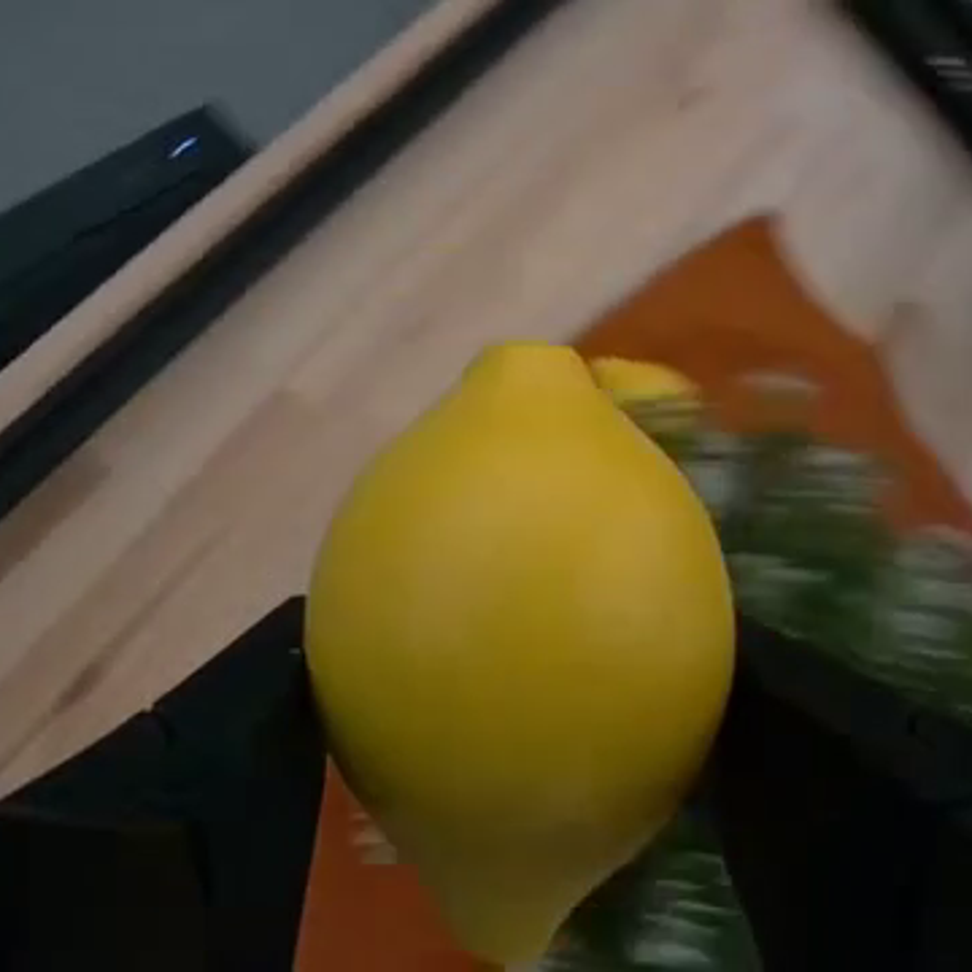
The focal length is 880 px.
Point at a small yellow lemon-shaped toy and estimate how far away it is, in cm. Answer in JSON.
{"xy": [517, 616], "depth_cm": 7.9}
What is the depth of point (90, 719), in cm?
32.7
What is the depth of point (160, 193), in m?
0.729
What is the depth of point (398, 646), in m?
0.082
